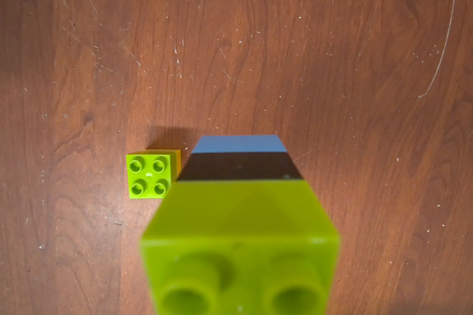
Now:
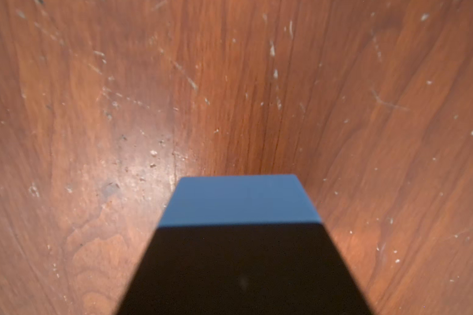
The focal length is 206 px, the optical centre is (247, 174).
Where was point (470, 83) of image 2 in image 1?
[271, 71]
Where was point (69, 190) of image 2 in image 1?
[65, 116]
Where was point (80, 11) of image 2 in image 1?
[90, 30]
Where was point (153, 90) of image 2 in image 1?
[119, 65]
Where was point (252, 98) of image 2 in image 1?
[167, 72]
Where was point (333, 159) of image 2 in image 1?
[212, 106]
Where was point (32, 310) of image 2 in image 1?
[16, 213]
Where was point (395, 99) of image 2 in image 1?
[237, 76]
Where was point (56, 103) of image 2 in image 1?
[70, 68]
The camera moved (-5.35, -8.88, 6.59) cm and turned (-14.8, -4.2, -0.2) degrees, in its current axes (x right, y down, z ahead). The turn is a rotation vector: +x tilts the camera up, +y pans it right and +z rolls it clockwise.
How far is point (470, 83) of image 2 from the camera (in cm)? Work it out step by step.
Match in image 1: (271, 71)
Lens distortion: small, but non-square pixels can throw off triangulation
Estimated depth ≈ 7.8 cm
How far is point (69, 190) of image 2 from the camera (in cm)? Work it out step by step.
Match in image 1: (65, 116)
Lens distortion: small
Without the rotation = (65, 116) rotated by (14.8, 4.2, 0.2) degrees = (72, 58)
Disparity in y = 58 - 190 = -132 px
Pixels from centre = 58 - 174 = -116 px
Depth = (focal length × move down - pixels from centre × move ahead) / disparity = (206 × (-8.88) - (-116) × 6.59) / (-132) = (-1829.28 - (-764.44)) / (-132) = -1064.84 / (-132) = 8.1 cm
